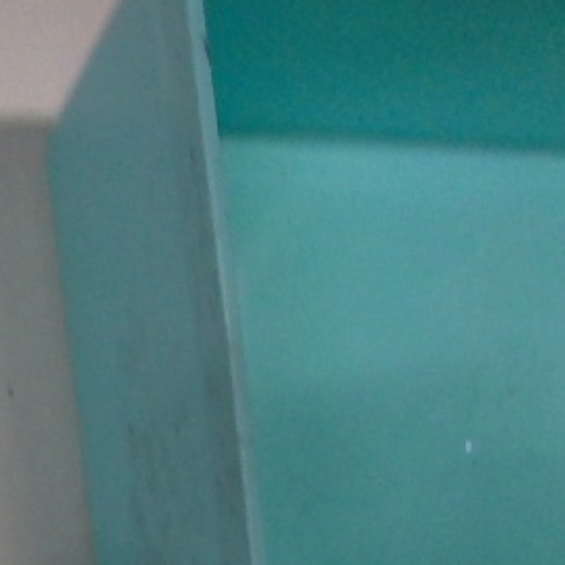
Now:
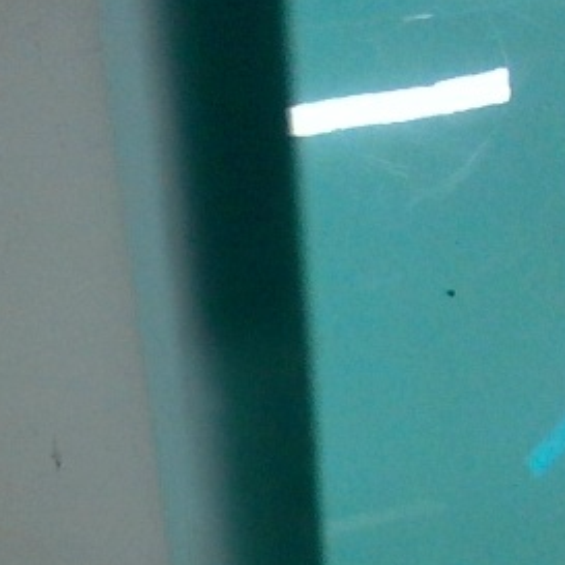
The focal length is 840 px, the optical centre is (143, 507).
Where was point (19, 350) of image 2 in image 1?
[8, 319]
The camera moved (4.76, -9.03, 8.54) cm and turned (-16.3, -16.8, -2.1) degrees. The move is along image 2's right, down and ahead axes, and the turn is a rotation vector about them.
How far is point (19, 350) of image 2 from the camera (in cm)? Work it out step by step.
In image 1: (8, 319)
Lens distortion: small
Corrected for the turn = (8, 319) rotated by (16.3, 16.8, 2.1) degrees = (269, 42)
Shift in y = 42 - 350 = -308 px
Pixels from centre = 42 - 507 = -465 px
Depth = (focal length × move down - pixels from centre × move ahead) / shift = (840 × (-9.03) - (-465) × 8.54) / (-308) = (-7585.2 - (-3971.1)) / (-308) = -3614.1 / (-308) = 11.7 cm
